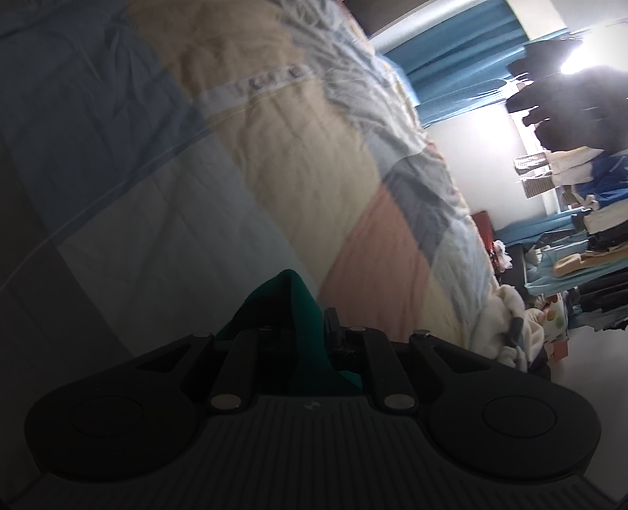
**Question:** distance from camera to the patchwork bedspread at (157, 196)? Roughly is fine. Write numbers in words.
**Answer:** twenty centimetres

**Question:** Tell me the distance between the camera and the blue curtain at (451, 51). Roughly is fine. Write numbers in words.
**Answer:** one hundred forty-eight centimetres

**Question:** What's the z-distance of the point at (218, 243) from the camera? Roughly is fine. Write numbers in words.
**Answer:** twenty-three centimetres

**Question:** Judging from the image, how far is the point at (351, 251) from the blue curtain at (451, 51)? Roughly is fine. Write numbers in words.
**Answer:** one hundred ninety-four centimetres

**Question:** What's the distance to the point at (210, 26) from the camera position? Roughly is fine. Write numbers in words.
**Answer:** twenty-eight centimetres

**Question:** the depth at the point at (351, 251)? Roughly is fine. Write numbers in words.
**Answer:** thirty-seven centimetres

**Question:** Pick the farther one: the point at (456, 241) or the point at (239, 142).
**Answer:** the point at (456, 241)

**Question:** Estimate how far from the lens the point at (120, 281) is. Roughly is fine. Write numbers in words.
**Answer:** sixteen centimetres

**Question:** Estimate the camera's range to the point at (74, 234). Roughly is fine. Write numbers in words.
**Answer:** fourteen centimetres

